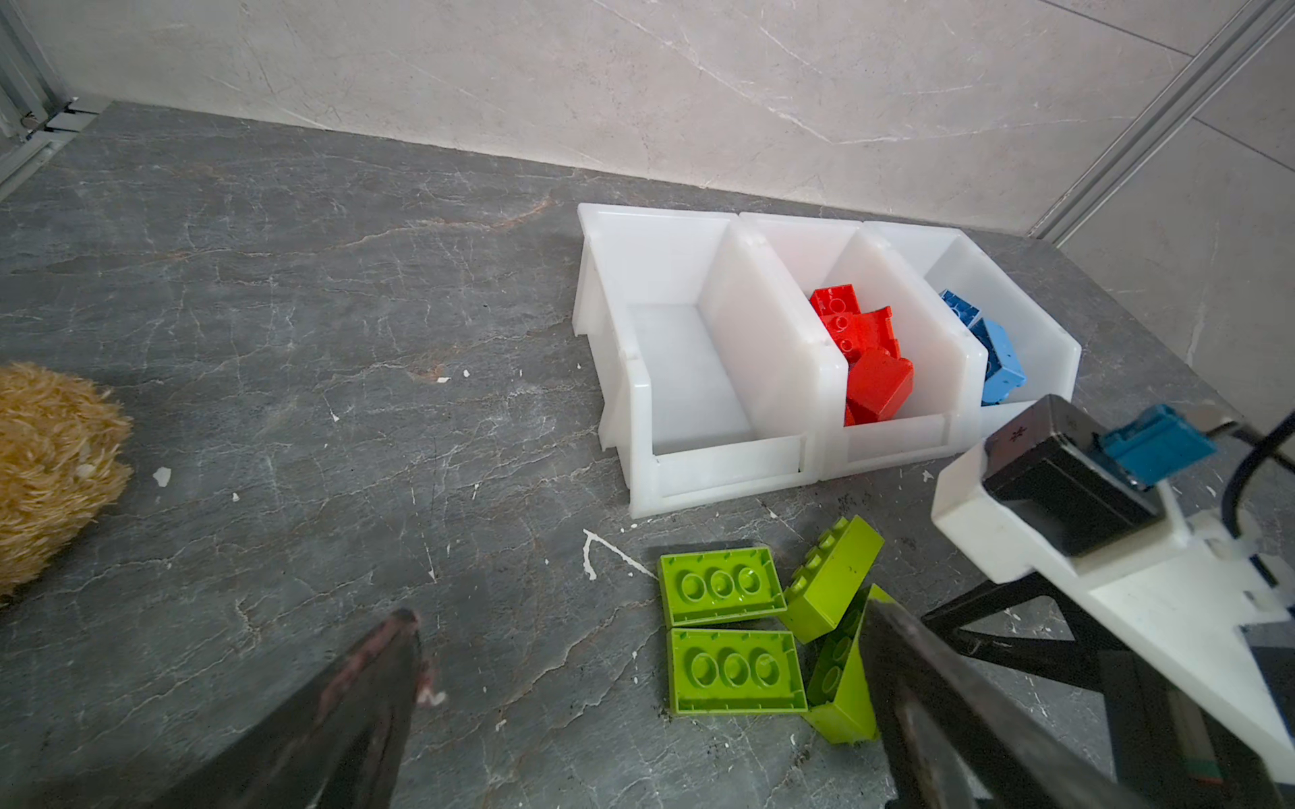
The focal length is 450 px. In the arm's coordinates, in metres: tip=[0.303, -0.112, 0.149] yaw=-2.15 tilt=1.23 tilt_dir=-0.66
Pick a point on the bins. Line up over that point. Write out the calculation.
Bins: at (726, 466)
Where the gripper would land: (573, 742)
Offset right in the picture ≈ 0.067 m
Offset up in the picture ≈ 0.110 m
Picture right, in the arm's axes = (cos(yaw), sin(yaw)) = (cos(-2.15), sin(-2.15)) = (-0.547, -0.837)
Picture up, in the arm's axes = (-sin(yaw), cos(yaw)) = (0.837, -0.547)
Move = offset right * picture right + offset up * picture up = 0.067 * (-0.547, -0.837) + 0.110 * (0.837, -0.547) = (0.055, -0.116) m
Target = tip + move = (0.303, -0.112) + (0.055, -0.116) = (0.358, -0.228) m
Length of the move = sqrt(0.055^2 + (-0.116)^2) = 0.128 m
Already lined up (within 0.02 m)? 0.128 >= 0.02, so no
